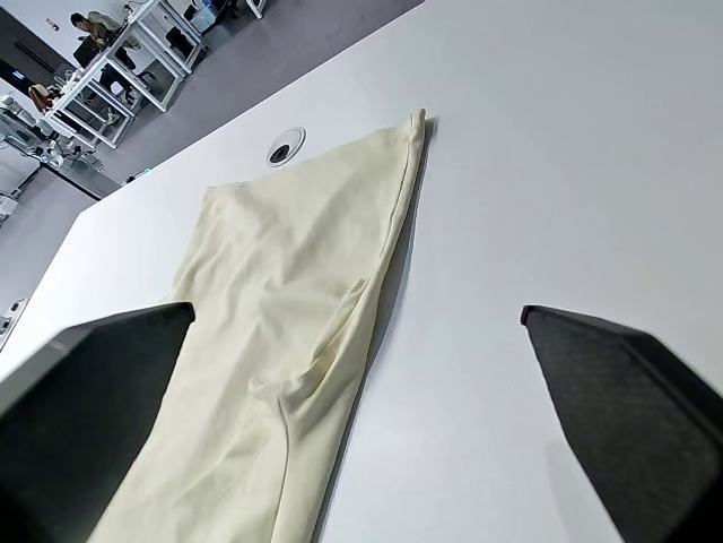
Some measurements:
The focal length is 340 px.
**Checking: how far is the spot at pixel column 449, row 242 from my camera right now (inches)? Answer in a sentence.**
The z-distance from the camera to the spot at pixel column 449, row 242 is 9in.

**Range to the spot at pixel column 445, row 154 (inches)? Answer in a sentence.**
From where the picture was taken, the spot at pixel column 445, row 154 is about 10in away.

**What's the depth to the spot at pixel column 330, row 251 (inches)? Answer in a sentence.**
The image puts the spot at pixel column 330, row 251 at a depth of 11in.

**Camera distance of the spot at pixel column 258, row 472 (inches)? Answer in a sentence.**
From the lens, the spot at pixel column 258, row 472 is about 8in away.

